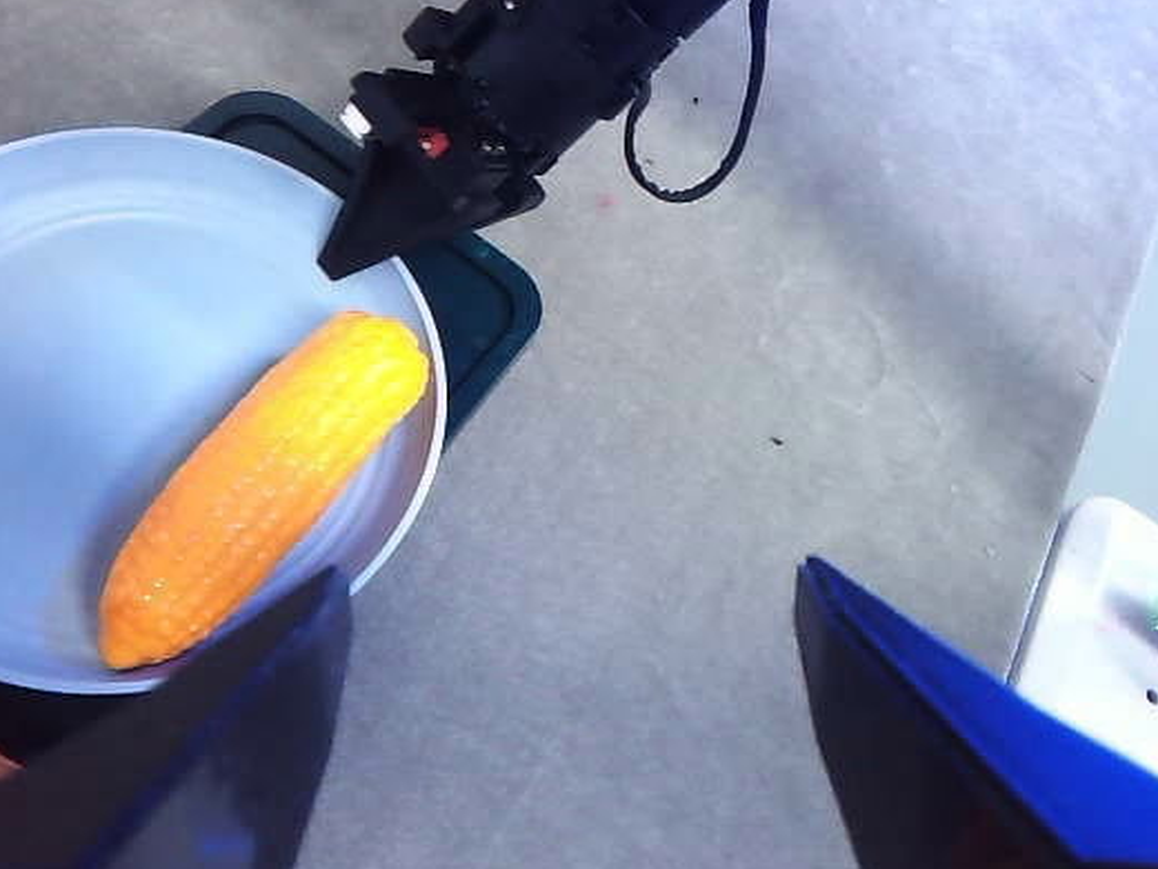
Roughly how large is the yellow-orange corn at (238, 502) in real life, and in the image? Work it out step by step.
Actual span ≈ 13.9 cm
Edges: (103, 656), (399, 322)
Span in pixels = √((399 - 103)² + (656 - 322)²) = 446 px
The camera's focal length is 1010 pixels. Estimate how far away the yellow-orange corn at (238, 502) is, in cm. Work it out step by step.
Depth = focal length · actual span / span in pixels = 1010 · 13.9 / 446 = 31.5 cm
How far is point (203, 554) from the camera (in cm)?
31.1
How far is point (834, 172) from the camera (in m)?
0.52
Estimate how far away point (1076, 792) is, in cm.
7.3
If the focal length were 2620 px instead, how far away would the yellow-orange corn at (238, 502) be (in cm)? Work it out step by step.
Depth = focal length · actual span / span in pixels = 2620 · 13.9 / 446 = 81.7 cm
